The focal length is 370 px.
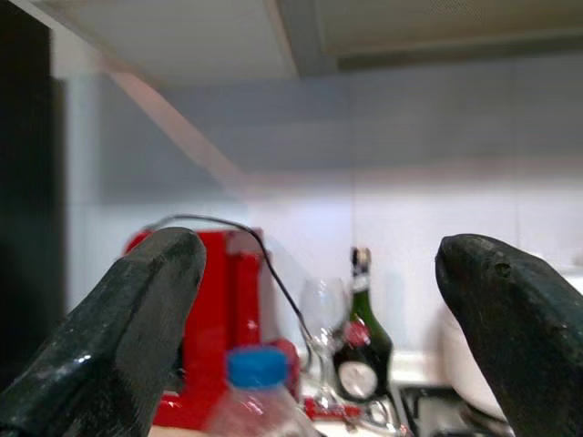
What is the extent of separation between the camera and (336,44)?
2.025ft

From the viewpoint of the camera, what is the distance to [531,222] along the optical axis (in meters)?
0.654

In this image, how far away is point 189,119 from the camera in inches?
30.33

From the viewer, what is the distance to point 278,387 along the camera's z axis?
0.179 meters

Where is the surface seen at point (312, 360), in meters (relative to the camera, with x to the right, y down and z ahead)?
(0.038, 0.246, 0.617)

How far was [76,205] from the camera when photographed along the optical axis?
808 millimetres

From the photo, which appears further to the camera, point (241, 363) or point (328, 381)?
point (328, 381)

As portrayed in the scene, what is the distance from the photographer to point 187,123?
0.771 meters

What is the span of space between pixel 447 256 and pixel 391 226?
0.609 m

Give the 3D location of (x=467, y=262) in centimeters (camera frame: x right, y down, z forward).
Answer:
(4.1, 1.1, 8.6)

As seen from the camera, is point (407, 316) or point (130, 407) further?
point (407, 316)

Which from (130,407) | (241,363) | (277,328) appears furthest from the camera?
(277,328)

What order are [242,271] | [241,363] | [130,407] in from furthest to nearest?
[242,271] → [241,363] → [130,407]

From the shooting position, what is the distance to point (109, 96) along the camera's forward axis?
2.631 feet

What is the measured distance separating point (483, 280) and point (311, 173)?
2.146 feet

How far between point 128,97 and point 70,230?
0.318 meters

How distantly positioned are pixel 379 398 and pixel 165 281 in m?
0.573

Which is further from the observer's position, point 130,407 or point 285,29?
point 285,29

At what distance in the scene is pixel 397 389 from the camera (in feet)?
1.967

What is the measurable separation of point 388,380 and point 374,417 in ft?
0.199

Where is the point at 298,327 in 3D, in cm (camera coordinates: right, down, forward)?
(1.5, 20.4, 66.9)

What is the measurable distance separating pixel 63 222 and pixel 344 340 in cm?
64.8

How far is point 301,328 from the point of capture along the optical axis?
587mm
